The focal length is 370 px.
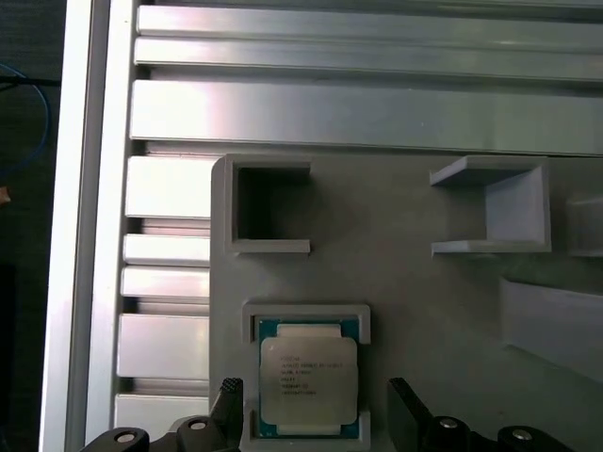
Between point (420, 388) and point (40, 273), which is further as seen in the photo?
point (40, 273)

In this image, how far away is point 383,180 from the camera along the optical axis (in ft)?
0.602

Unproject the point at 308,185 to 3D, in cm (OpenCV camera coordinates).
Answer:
(0.3, -2.2, 18.3)

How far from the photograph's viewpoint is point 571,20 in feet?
0.638

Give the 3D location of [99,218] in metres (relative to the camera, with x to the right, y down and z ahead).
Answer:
(-0.103, -0.006, 0.188)

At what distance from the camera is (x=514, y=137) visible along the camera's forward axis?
0.190m

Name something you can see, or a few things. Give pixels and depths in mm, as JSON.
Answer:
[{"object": "slatted bench", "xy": [330, 107], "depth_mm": 191}, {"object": "cpu", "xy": [308, 378], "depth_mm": 164}]

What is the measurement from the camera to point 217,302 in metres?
0.180

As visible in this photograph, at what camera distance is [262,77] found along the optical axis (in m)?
0.193

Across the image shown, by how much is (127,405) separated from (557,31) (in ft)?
0.960

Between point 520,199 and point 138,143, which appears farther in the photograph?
point 138,143

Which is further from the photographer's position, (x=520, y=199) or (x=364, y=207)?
(x=364, y=207)

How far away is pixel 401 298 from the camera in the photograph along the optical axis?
0.181m

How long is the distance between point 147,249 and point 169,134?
6.0 cm

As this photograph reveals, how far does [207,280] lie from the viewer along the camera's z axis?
187 millimetres

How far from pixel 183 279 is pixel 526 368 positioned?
0.574 feet

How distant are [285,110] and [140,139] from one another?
0.249 feet

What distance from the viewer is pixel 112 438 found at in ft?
0.299
